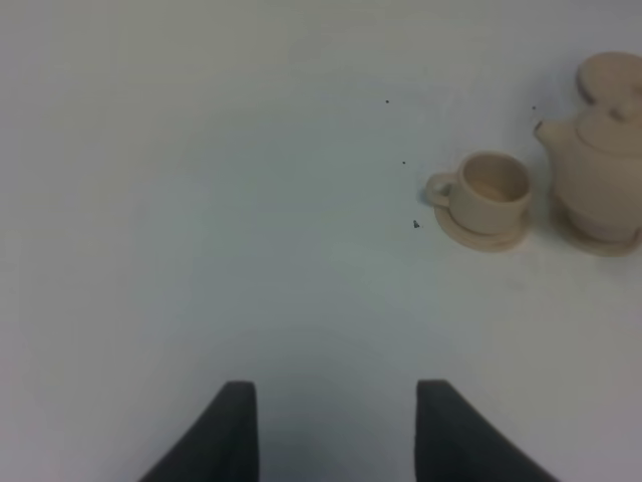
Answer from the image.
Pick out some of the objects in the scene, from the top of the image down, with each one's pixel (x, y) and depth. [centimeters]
1. round beige coaster: [605, 75]; 60.8 cm
2. beige teapot: [596, 155]; 38.8 cm
3. beige cup: [490, 193]; 48.0 cm
4. round beige coaster: [560, 221]; 48.0 cm
5. round beige coaster: [502, 242]; 46.2 cm

